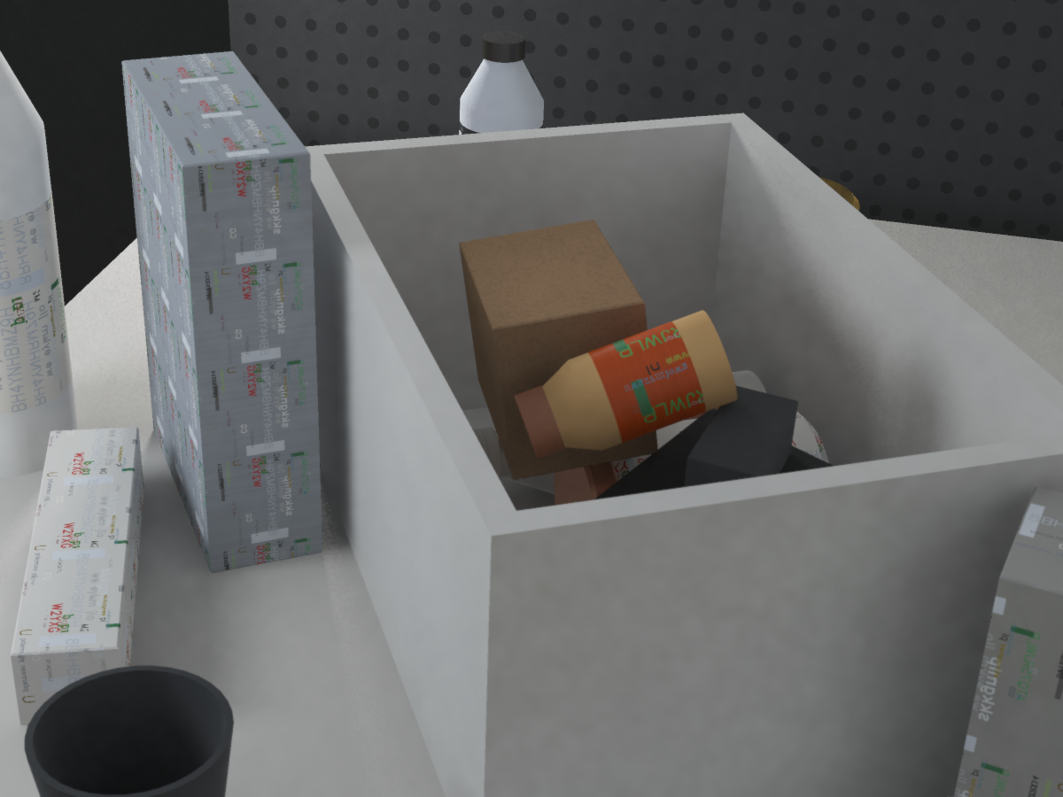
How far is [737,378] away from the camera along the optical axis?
3.051ft

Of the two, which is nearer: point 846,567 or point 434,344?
point 846,567

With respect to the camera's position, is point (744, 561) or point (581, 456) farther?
point (581, 456)

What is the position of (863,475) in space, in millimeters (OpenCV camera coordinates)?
(124, 29, 635)

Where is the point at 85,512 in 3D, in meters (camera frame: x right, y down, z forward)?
(-0.218, 0.056, 0.829)

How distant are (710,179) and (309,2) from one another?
19.09 inches

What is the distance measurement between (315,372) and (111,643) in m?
0.165

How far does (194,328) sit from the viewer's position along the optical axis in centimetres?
78.8

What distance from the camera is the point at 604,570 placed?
615 millimetres

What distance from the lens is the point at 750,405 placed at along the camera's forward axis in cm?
76.2

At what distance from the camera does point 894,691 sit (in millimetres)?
691

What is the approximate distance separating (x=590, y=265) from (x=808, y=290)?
5.56 inches

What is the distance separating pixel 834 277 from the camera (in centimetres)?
86.3

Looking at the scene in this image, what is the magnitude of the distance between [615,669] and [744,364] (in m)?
0.378

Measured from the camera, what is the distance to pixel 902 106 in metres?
1.267

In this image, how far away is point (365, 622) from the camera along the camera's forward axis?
826mm

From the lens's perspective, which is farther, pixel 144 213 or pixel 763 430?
pixel 144 213

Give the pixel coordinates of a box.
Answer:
(228, 304)
